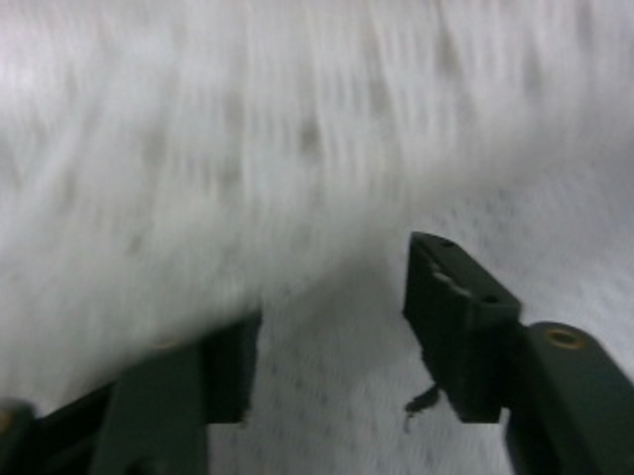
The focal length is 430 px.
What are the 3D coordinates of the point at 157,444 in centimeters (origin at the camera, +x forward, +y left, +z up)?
(5.0, 1.9, -2.4)

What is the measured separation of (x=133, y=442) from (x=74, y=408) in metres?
0.02

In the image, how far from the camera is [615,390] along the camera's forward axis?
0.185 ft

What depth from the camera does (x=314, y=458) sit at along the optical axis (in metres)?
0.11

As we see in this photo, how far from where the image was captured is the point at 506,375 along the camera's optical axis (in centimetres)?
7.0

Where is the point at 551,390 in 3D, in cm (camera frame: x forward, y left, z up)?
(5.6, -3.0, -2.0)

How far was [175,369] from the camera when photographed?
6.2cm

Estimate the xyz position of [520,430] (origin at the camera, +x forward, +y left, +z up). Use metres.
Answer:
(0.067, -0.031, -0.030)

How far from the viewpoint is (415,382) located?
120mm

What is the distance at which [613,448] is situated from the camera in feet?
0.16

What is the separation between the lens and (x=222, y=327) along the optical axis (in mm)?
76

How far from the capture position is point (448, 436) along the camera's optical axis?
0.382 ft

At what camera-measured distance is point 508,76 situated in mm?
209
